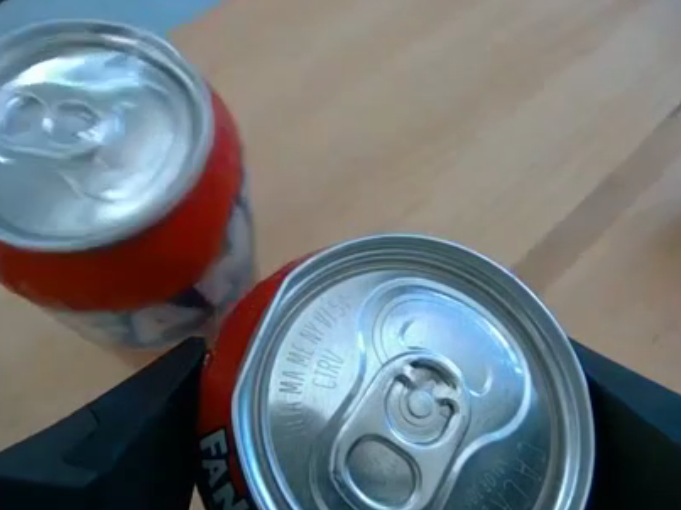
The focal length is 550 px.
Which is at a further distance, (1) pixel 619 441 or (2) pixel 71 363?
(2) pixel 71 363

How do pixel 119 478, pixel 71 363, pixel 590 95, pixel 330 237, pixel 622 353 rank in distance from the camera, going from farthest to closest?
pixel 622 353
pixel 590 95
pixel 330 237
pixel 71 363
pixel 119 478

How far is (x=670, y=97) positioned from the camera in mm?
282

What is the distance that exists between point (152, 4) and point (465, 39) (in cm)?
148.5

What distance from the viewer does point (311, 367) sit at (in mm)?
80

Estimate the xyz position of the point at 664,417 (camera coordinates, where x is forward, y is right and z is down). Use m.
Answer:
(0.072, 0.042, 0.021)

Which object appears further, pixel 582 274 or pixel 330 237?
pixel 582 274

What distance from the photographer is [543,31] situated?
29.1 cm

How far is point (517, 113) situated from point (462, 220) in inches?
2.57

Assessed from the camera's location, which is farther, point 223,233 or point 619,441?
point 223,233

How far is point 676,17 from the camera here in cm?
30.7

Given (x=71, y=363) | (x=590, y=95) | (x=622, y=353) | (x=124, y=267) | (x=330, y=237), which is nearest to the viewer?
(x=124, y=267)

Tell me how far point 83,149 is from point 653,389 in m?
0.105

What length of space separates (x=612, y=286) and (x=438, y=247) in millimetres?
367

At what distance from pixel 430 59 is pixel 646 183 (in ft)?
0.854

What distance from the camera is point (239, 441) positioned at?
0.073 meters

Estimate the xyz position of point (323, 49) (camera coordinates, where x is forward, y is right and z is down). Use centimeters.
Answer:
(27.4, -0.9, -10.2)

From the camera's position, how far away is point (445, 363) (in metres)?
0.081

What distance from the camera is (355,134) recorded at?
0.258 meters

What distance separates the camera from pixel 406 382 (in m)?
0.081

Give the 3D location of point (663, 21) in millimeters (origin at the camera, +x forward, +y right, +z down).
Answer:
(305, 172, -126)

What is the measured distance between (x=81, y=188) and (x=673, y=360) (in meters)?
0.414

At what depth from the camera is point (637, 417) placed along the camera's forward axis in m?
0.072
